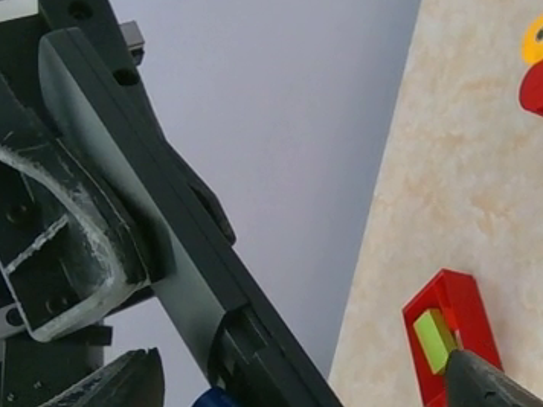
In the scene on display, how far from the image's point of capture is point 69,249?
183 mm

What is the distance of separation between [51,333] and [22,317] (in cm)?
2.0

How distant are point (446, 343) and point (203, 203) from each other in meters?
0.424

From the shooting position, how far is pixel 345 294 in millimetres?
811

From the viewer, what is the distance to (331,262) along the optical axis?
2.632 ft

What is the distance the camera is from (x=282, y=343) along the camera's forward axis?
0.396 ft

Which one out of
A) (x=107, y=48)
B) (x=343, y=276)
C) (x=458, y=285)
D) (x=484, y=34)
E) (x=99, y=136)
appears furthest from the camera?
(x=343, y=276)

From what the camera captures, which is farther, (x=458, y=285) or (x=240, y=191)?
(x=240, y=191)

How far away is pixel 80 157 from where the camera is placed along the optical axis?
167 mm

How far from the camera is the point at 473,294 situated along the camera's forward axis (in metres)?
0.524

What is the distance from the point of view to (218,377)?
0.138 metres

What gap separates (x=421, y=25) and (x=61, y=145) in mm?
631

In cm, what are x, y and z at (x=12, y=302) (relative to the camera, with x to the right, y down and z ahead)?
(-8.1, 3.2, 21.0)

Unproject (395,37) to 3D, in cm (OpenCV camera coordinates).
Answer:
(15.2, -19.9, 81.3)

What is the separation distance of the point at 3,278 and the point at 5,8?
0.093 m

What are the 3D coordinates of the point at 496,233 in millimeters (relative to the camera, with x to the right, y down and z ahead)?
(185, 25, 529)

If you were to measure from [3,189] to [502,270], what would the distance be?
408 millimetres

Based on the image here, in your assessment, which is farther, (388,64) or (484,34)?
(388,64)

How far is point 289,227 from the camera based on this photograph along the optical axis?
0.782m

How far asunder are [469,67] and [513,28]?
0.062 m

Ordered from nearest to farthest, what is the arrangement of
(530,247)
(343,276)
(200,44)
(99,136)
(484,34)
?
(99,136) < (530,247) < (484,34) < (200,44) < (343,276)

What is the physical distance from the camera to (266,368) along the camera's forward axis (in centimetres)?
11.8

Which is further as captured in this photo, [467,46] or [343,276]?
[343,276]
